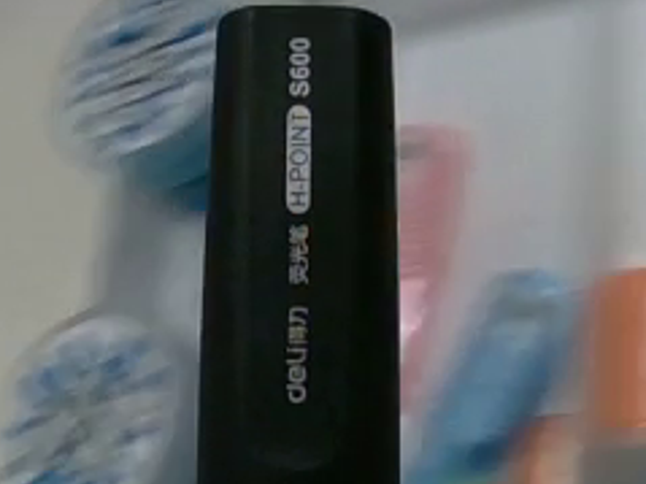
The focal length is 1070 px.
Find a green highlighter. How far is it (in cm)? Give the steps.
Pixel: (301, 342)
Endpoints: (201, 404), (398, 404)
Apparent span = 398 - 201 = 197 px
True span ~ 2.6 cm
Depth = focal length * true span / apparent span = 1070 * 2.6 / 197 = 14.1 cm
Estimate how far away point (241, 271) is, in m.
0.147
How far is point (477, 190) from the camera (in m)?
0.313
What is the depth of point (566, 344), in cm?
27.3
